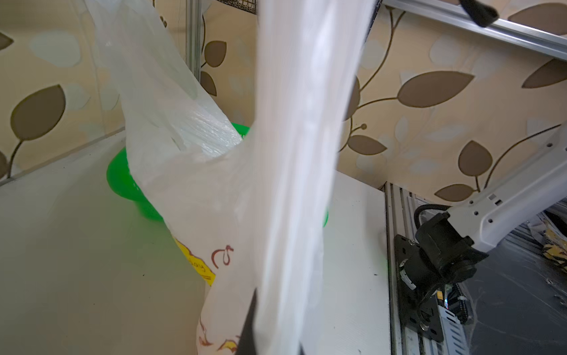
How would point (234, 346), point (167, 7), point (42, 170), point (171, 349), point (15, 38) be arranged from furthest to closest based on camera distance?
point (167, 7) → point (42, 170) → point (15, 38) → point (171, 349) → point (234, 346)

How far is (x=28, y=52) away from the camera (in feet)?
1.140

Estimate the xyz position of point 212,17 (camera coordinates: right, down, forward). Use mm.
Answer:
(-216, -452, 648)

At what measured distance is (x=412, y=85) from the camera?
1.895ft

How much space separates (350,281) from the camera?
43.3 centimetres

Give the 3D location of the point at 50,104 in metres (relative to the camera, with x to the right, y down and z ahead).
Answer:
(-0.457, -0.135, 0.404)

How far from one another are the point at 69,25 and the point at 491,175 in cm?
101.3

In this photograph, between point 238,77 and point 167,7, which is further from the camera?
point 238,77

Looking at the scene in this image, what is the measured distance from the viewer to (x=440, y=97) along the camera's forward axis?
0.571m

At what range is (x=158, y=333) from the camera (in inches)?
11.43

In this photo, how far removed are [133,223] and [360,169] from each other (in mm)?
635

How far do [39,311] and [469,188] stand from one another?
0.926 metres

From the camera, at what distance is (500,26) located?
45.9 cm

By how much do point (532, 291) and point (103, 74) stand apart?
42.44 inches

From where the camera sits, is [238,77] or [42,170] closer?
[42,170]

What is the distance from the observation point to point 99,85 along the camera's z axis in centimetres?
47.6

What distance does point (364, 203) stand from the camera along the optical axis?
2.017 ft

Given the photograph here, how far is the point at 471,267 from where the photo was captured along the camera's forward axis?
36.6cm

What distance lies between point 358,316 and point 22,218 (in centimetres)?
57.2

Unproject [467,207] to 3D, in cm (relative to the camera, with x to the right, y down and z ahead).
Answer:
(29.3, 4.4, 37.8)

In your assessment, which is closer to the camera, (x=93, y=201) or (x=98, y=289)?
(x=98, y=289)

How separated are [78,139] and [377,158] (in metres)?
0.789

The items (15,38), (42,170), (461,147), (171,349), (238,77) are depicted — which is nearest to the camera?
(171,349)
